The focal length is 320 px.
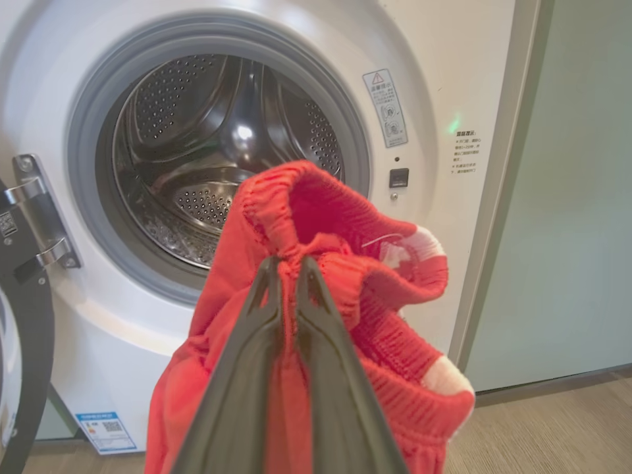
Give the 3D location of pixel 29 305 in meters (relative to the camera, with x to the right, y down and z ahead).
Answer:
(-0.292, 0.071, 0.308)

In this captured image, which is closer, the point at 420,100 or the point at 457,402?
the point at 457,402

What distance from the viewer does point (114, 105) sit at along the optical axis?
11.89 inches

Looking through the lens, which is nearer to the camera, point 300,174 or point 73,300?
point 300,174

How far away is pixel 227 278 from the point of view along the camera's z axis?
0.110 m

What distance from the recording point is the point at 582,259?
461 mm

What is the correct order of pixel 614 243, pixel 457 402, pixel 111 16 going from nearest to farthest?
1. pixel 457 402
2. pixel 111 16
3. pixel 614 243

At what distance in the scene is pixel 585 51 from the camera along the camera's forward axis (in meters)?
0.325

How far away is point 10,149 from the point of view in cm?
29.9

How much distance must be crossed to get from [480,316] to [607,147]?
0.266 m

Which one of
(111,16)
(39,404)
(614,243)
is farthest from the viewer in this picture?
(614,243)

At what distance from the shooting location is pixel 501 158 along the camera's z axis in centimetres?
36.7

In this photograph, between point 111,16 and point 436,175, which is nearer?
point 111,16

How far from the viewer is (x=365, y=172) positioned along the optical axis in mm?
364

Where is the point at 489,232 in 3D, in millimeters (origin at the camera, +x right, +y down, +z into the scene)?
(219, -6, 418)

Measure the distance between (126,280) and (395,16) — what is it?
0.414m

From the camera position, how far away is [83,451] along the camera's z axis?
1.933 feet

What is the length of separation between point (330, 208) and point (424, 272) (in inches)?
2.07

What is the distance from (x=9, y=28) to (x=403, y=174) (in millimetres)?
398

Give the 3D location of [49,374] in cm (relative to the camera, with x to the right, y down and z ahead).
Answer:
(-30.0, 15.6, 34.1)

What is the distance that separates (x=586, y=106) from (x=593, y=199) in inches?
5.00

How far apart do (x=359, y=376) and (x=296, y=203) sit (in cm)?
6.5

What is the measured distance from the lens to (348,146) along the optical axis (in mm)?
347
